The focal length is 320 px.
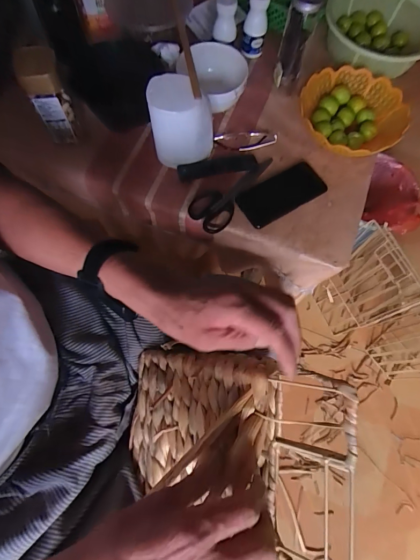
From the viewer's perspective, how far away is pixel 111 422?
412 mm

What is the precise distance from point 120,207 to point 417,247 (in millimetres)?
937

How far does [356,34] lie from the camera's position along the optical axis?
694 millimetres

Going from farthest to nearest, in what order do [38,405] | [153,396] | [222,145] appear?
[222,145]
[153,396]
[38,405]

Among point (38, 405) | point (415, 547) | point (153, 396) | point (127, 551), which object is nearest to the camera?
point (127, 551)

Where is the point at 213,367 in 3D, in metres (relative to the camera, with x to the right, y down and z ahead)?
(0.004, 0.103, 0.372)

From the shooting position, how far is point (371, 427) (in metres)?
0.86

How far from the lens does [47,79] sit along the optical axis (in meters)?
0.49

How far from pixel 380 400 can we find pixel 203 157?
803 millimetres

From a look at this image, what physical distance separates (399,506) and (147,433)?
77.1 cm

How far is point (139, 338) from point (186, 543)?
26.4 centimetres

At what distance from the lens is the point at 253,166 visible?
1.955 ft

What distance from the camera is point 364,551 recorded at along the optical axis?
0.78 meters

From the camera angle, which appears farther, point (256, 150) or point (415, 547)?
point (415, 547)

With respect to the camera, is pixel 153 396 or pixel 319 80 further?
pixel 319 80

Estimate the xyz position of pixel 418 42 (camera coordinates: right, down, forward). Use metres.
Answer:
(0.439, -0.499, 0.674)

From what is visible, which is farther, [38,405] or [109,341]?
[109,341]

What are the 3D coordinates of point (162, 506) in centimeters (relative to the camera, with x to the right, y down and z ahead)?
(-4.0, 18.7, 26.1)

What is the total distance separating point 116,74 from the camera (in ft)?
1.93

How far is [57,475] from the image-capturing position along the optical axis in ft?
1.20

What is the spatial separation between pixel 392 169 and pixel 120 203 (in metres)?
0.75

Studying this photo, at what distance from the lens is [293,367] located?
0.917 ft

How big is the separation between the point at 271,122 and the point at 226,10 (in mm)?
215
